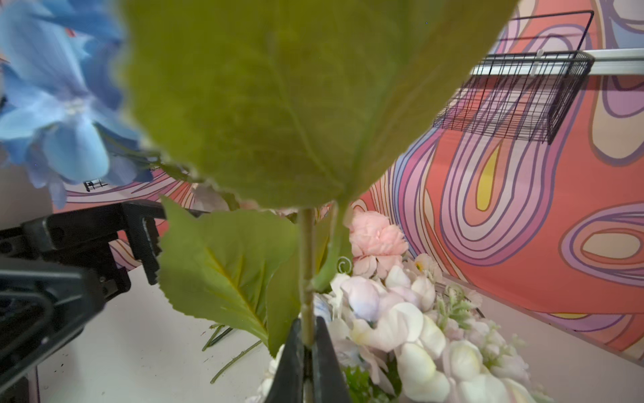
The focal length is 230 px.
Q: Need depth of point <563, 112> from the camera.
A: 38 cm
Q: how much deeper in the frame is point <536, 61> than point <278, 380>
A: 29 cm
Q: Can you tell me which is farther away, point <492, 143> or point <472, 268>?
A: point <472, 268>
Q: How far is it from point <536, 61> over to point <492, 143>?
A: 15 cm
